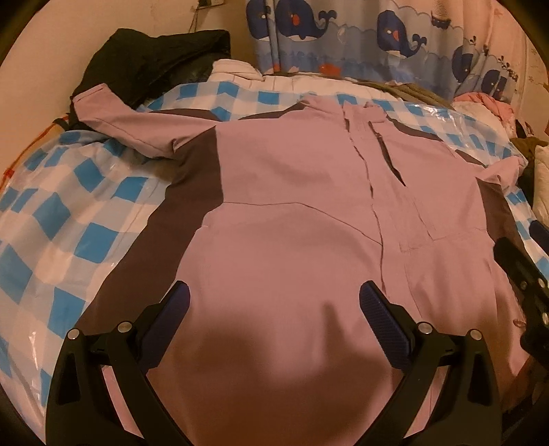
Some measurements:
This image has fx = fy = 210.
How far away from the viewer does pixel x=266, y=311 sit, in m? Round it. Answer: 0.14 meters
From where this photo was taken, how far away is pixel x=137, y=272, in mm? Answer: 167 millimeters
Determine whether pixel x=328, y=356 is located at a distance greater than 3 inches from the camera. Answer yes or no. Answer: Yes
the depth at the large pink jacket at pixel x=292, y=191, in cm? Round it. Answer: 21 centimeters
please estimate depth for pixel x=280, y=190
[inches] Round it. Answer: 8 inches
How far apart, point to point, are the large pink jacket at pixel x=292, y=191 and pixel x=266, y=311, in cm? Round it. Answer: 12 centimeters
